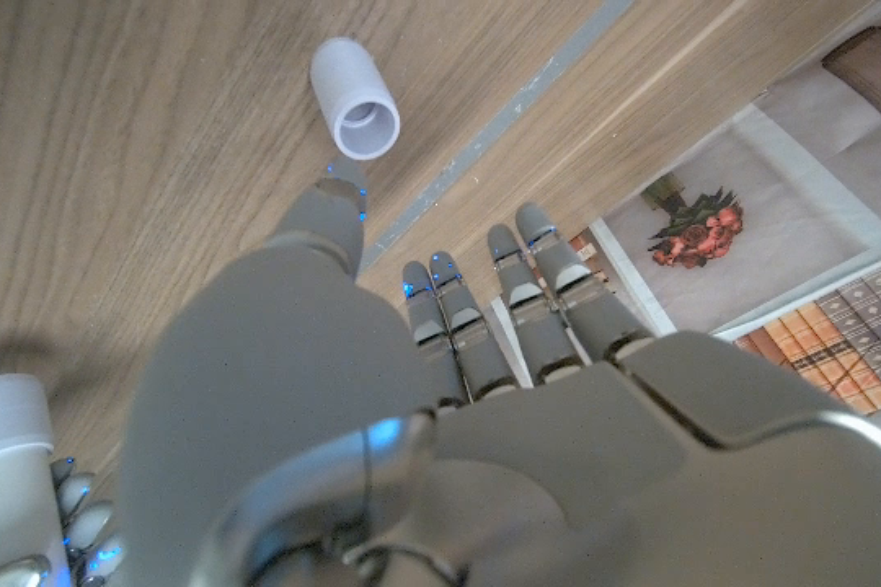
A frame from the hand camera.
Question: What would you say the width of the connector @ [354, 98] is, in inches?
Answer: That'd be about 1.2 inches.

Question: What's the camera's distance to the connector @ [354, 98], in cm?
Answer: It's roughly 15.9 centimeters from the lens.

